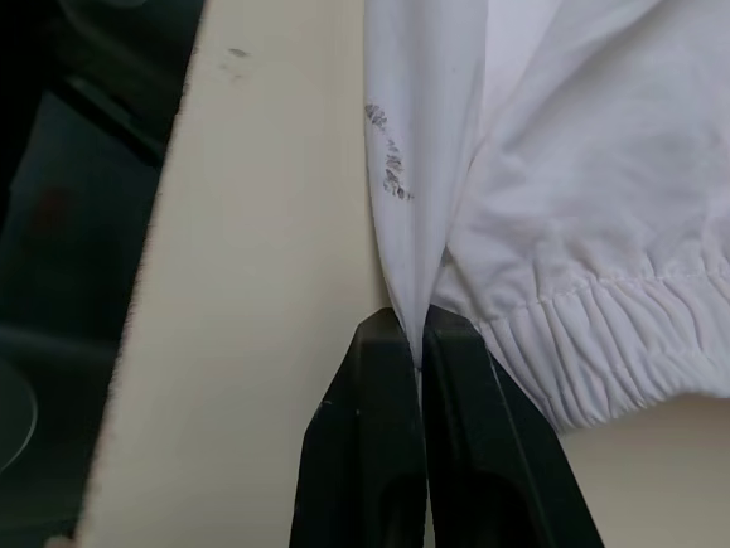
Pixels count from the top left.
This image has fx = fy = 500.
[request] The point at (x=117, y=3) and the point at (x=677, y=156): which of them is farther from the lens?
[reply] the point at (x=117, y=3)
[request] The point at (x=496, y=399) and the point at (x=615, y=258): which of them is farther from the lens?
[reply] the point at (x=615, y=258)
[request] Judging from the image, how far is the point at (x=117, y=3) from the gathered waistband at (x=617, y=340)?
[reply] 310 millimetres
